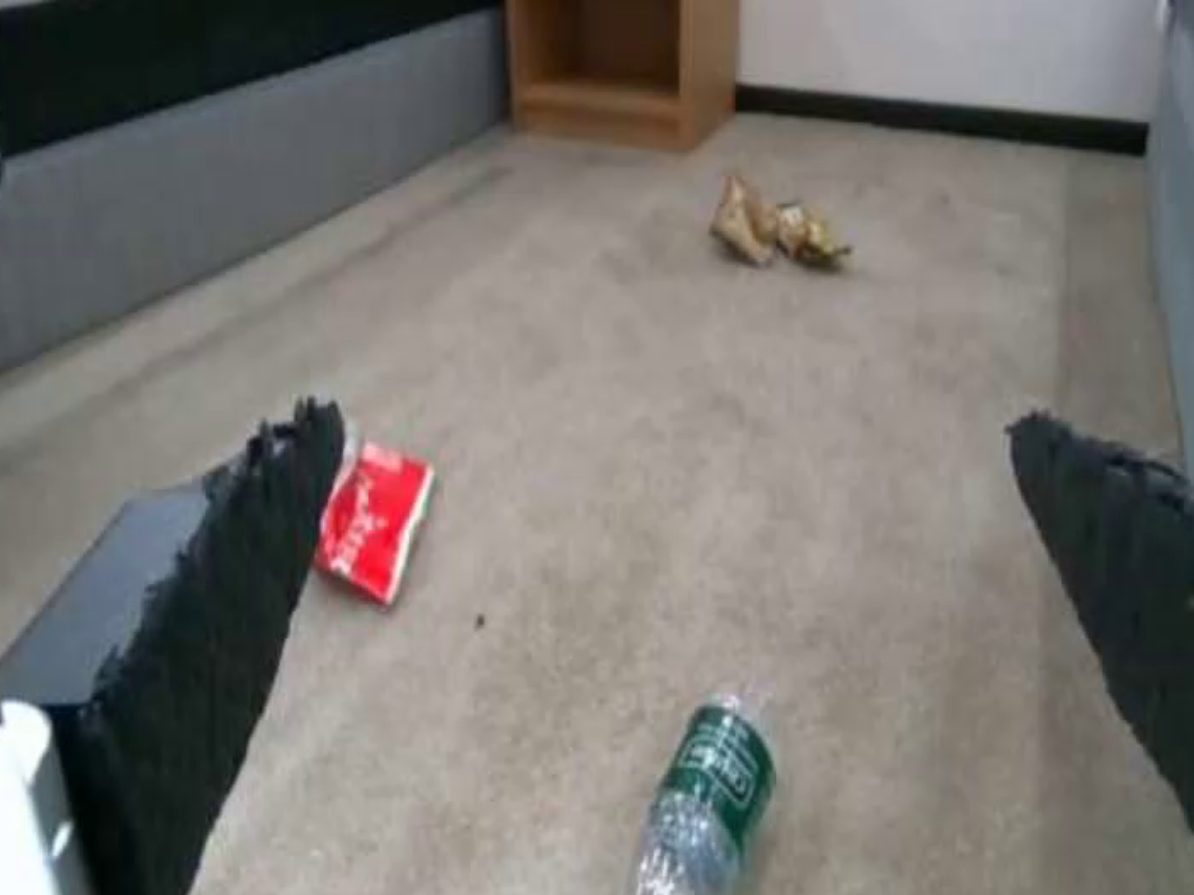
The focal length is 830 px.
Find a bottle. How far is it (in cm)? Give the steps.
Pixel: (717, 785)
Edge pixels: (646, 822), (743, 859)
Size in pixels = sqrt((743 - 646)^2 + (859 - 822)^2) = 104 px
Physical size ≈ 5.7 cm
Distance = focal length * physical size / size in pixels = 830 * 5.7 / 104 = 45.5 cm
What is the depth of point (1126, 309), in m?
1.091
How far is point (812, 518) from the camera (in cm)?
76.9
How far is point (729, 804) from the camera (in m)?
0.474
